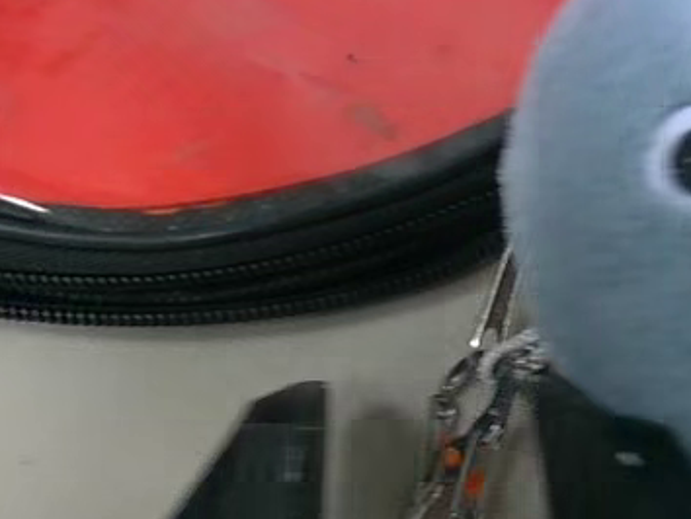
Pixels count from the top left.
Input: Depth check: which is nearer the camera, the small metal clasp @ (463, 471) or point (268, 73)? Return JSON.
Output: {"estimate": "small metal clasp @ (463, 471)"}
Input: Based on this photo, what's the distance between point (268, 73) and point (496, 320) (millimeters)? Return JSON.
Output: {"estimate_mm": 57}
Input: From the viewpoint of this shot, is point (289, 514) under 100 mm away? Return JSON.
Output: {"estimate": true}
